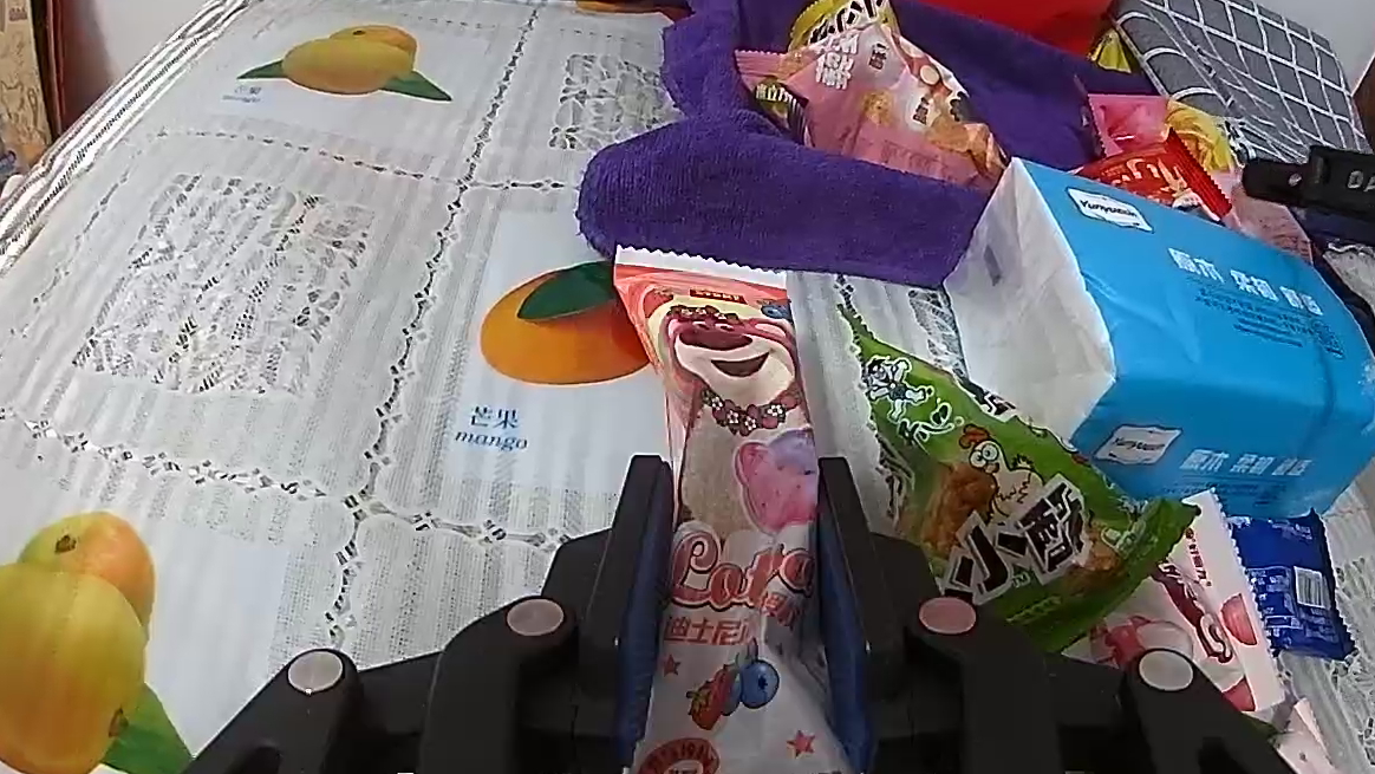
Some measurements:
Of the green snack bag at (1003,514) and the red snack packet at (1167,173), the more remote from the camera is the red snack packet.
